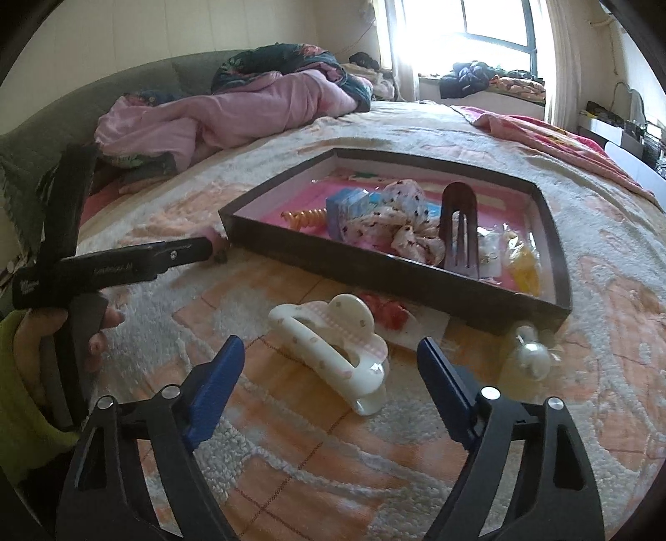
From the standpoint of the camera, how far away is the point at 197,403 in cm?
6.3

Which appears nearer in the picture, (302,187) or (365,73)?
(302,187)

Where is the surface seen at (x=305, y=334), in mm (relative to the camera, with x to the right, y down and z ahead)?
(-12, 30, 125)

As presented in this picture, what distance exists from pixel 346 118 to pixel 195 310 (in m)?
0.953

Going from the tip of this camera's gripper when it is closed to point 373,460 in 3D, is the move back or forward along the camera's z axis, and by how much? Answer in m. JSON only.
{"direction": "back", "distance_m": 0.038}

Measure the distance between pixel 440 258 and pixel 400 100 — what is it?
8.338 feet

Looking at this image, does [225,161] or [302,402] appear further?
[225,161]

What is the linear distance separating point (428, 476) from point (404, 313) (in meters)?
0.087

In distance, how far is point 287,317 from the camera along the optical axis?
5.31 inches

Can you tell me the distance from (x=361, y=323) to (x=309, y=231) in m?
0.140

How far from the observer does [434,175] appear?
30.7 centimetres

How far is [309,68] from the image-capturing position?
2.870ft

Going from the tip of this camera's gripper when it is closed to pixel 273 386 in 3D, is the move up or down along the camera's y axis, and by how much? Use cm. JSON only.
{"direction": "down", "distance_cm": 2.6}

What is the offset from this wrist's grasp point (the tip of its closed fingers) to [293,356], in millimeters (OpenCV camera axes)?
(-23, 12, 14)

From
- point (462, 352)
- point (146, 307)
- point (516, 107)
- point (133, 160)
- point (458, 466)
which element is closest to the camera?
point (458, 466)

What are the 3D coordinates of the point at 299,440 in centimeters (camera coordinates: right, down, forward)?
(-1.5, 8.0, 10.3)

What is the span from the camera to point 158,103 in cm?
72.6

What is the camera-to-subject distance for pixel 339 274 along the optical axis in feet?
0.606

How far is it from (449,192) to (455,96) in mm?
2685

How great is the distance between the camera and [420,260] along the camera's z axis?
0.530 ft

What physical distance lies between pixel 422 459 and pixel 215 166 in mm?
661

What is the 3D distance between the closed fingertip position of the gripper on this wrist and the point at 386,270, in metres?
0.058

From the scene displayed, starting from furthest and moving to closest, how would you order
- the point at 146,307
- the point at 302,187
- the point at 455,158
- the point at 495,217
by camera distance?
the point at 455,158 → the point at 302,187 → the point at 495,217 → the point at 146,307

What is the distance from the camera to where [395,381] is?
0.405ft

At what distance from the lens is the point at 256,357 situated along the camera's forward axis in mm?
144

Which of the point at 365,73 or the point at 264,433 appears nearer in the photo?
the point at 264,433

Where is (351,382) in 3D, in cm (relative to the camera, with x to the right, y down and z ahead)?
(0.9, 4.5, 10.0)
